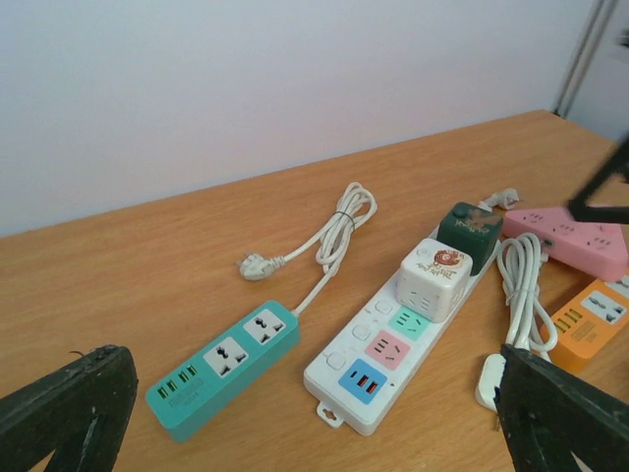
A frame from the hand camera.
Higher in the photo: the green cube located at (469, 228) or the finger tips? the green cube located at (469, 228)
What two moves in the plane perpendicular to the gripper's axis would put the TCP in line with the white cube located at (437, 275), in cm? 11.7 to the right, then 12.5 down
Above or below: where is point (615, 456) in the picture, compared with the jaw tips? below
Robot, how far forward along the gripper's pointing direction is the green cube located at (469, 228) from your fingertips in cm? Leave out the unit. 31.0
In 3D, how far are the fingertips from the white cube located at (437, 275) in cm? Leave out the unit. 29.8
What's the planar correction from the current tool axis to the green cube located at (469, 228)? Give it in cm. 16.6 to the right, then 10.6 down
